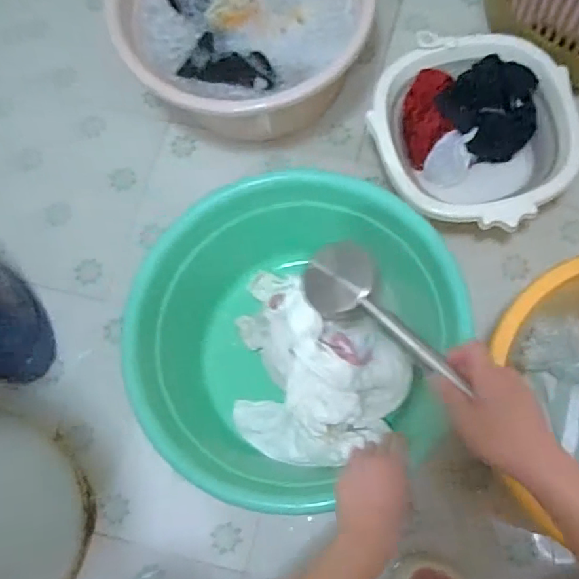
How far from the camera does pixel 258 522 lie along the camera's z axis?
63.5 cm

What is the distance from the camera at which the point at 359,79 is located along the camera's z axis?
0.815m

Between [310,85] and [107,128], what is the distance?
1.125 feet

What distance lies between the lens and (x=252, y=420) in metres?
0.677

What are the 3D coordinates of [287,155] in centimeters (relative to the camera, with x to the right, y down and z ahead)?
(0.1, -20.4, 82.6)

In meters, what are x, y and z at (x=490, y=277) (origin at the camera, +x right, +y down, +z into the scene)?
(0.295, -0.017, 0.727)

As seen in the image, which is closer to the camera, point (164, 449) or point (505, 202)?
point (164, 449)

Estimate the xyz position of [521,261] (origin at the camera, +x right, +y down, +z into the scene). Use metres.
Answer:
(0.334, -0.040, 0.710)

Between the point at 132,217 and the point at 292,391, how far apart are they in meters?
0.380

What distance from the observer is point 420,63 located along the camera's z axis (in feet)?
2.365

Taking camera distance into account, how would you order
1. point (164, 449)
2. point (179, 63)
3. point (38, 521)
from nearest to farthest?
point (164, 449)
point (38, 521)
point (179, 63)

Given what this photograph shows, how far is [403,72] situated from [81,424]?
651mm

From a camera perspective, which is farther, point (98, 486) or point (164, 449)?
point (98, 486)

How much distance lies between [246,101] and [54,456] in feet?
1.796

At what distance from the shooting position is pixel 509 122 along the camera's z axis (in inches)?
28.72

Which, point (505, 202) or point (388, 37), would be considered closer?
point (505, 202)

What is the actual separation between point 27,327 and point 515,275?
2.198ft

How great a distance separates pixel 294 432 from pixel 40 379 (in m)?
0.347

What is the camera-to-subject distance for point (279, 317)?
63.9cm

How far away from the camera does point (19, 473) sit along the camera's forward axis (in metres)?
0.682

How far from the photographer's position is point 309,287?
52.0cm

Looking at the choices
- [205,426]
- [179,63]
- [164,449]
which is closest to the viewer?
[164,449]

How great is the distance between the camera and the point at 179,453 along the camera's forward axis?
543 millimetres
